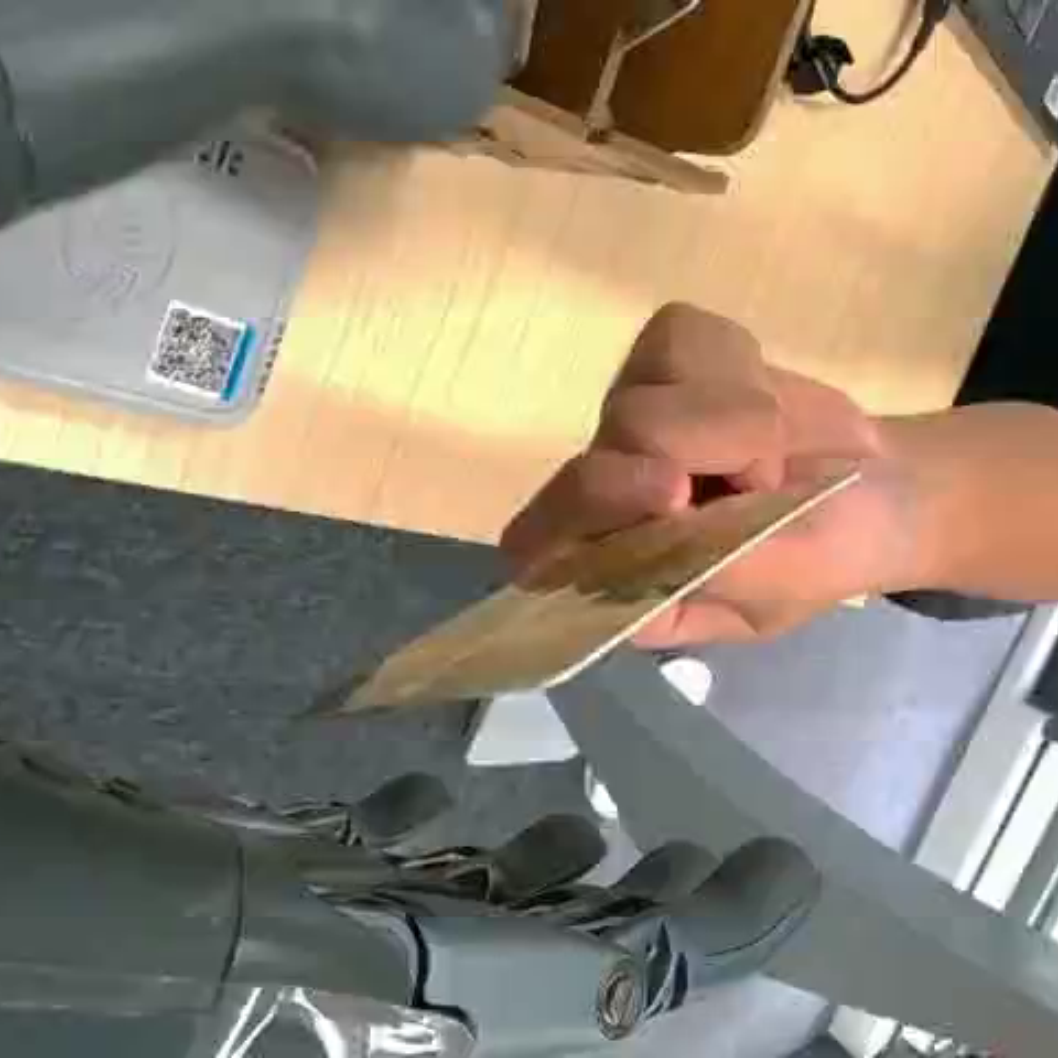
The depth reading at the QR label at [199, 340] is 258 millimetres.
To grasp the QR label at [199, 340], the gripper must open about 22 millimetres.
